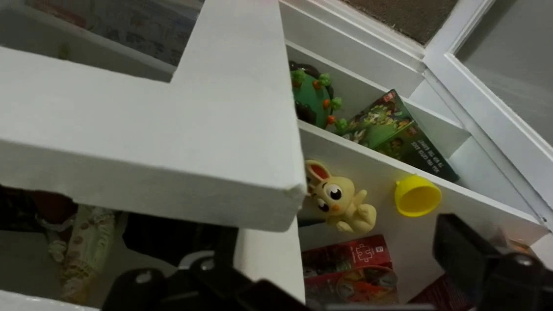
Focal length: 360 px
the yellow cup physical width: 6.5 centimeters
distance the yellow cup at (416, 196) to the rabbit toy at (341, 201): 11.1 centimeters
